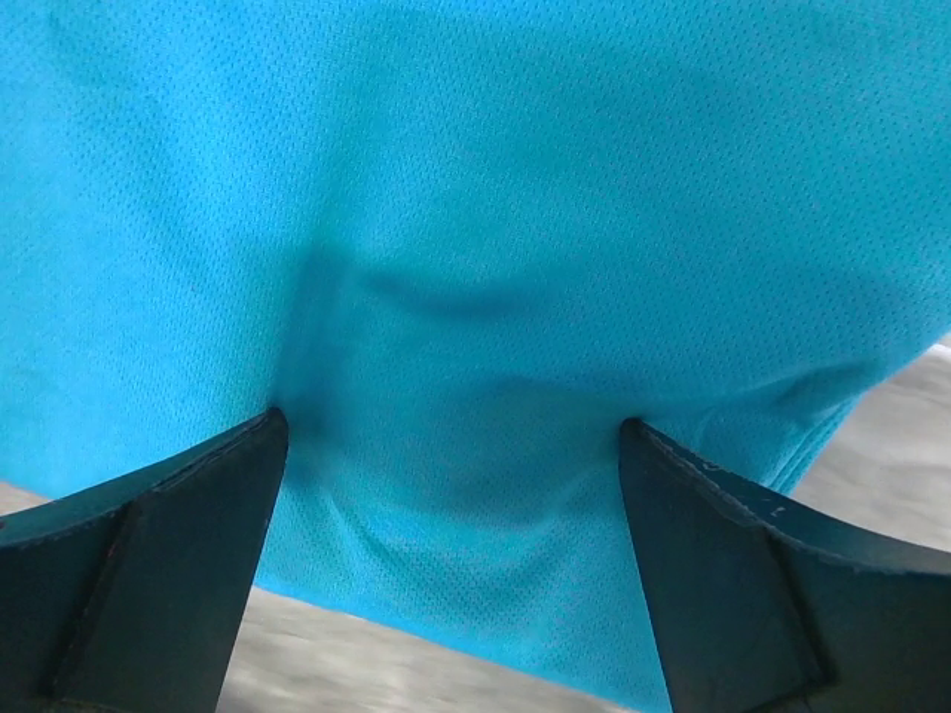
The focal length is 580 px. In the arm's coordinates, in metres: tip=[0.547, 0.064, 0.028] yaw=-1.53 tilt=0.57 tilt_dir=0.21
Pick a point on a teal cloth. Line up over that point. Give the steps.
Teal cloth: at (473, 233)
Going straight down, the gripper lands at: (450, 429)
Offset right in the image ≈ 0.007 m
Offset up in the image ≈ 0.050 m
Image right, in the arm's axes = (cos(yaw), sin(yaw)) = (cos(-1.53), sin(-1.53)) = (0.041, -0.999)
Image up, in the arm's axes = (-sin(yaw), cos(yaw)) = (0.999, 0.041)
Move = offset right × image right + offset up × image up = 0.007 × (0.041, -0.999) + 0.050 × (0.999, 0.041) = (0.050, -0.005) m
New position = tip + move = (0.547, 0.064) + (0.050, -0.005) = (0.597, 0.059) m
Length of the move = √(0.050² + (-0.005)²) = 0.050 m
Already lined up (within 0.02 m)? 0.050 ≥ 0.02, so no
